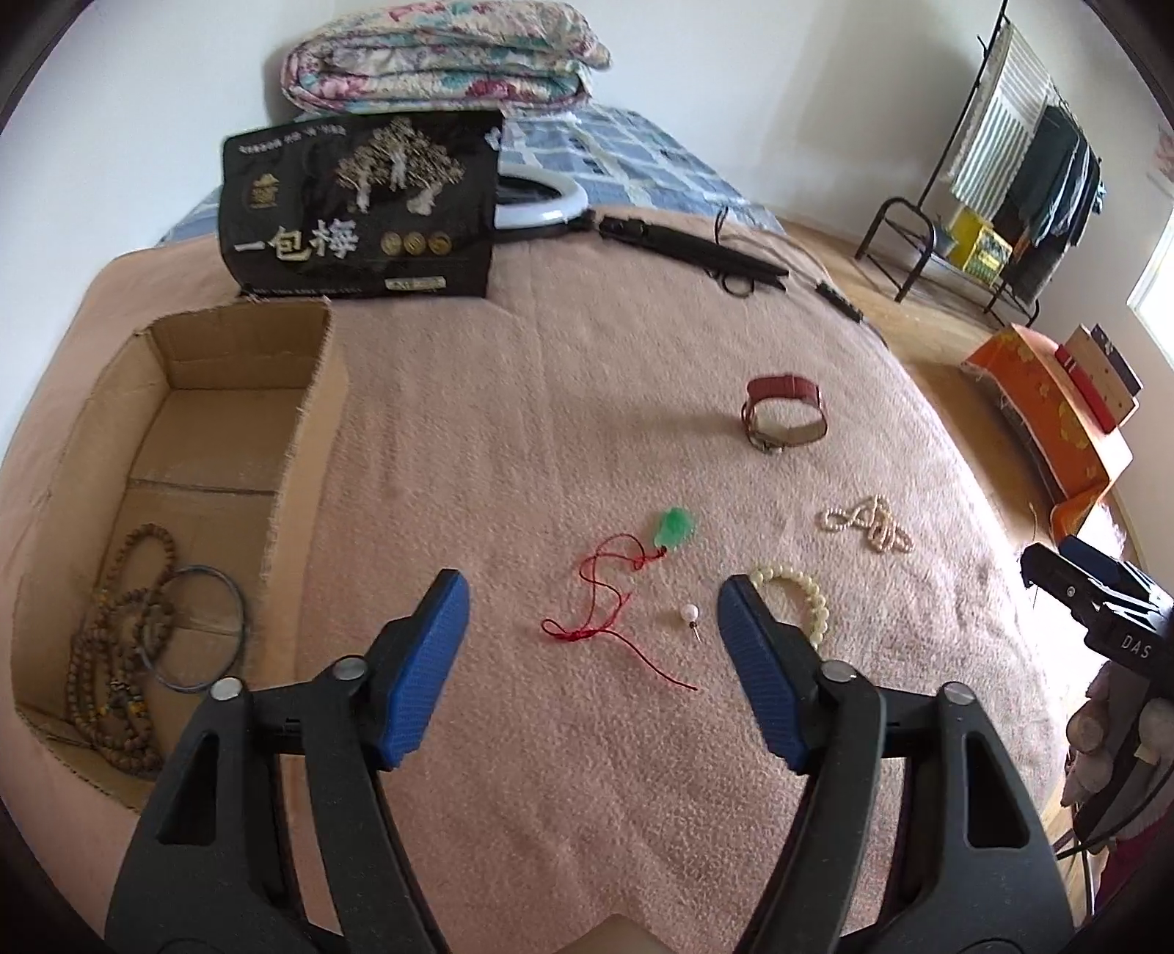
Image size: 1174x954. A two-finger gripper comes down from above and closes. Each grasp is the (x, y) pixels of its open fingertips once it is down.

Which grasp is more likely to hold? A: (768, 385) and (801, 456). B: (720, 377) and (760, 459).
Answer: A

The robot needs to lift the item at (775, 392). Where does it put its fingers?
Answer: [[732, 396], [829, 437]]

